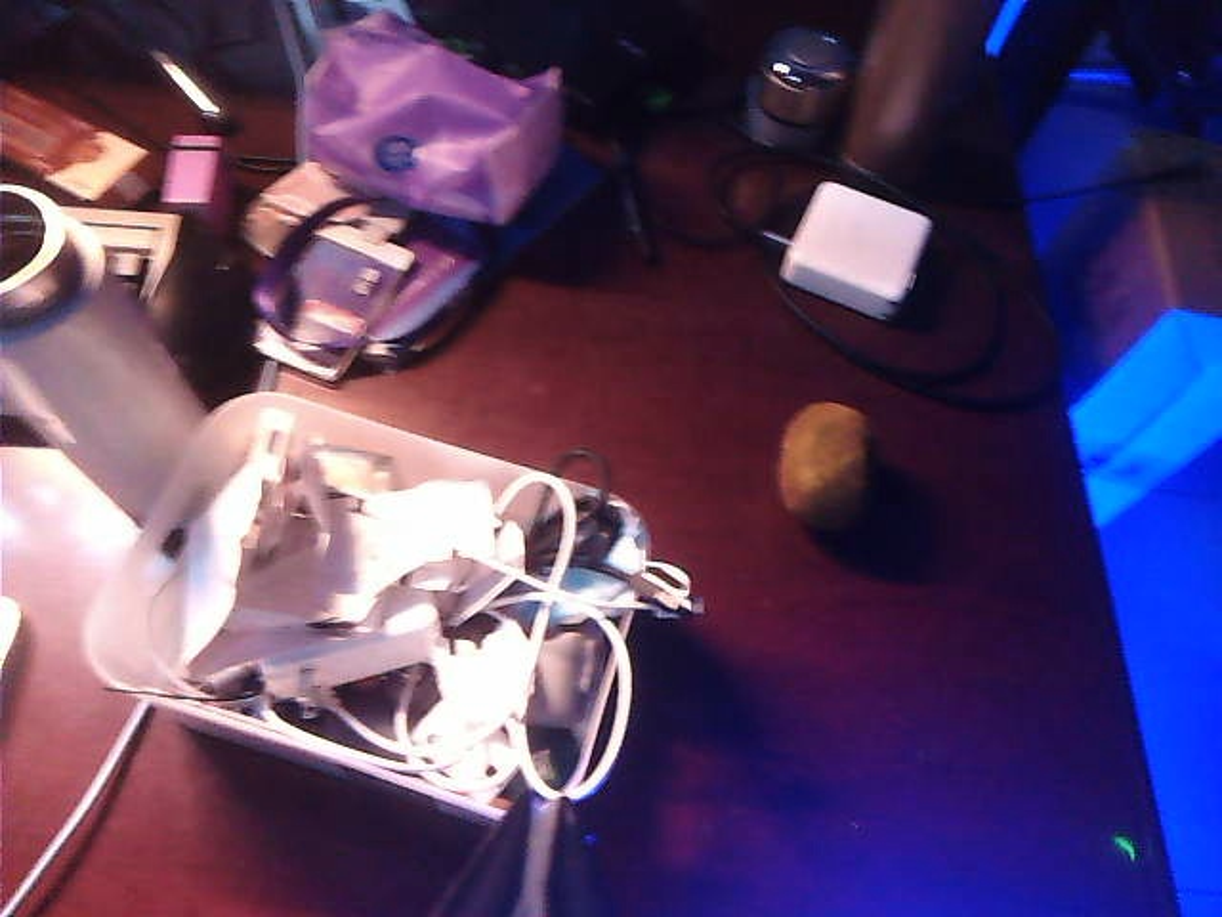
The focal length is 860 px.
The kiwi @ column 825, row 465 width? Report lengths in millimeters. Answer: 51 millimeters or so.
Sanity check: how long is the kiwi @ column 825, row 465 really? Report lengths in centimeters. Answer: I make the kiwi @ column 825, row 465 about 7.3 centimeters.
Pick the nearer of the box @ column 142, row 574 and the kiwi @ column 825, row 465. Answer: Looks like the box.
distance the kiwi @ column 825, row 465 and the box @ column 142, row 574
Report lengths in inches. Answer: Roughly 13.4 inches.
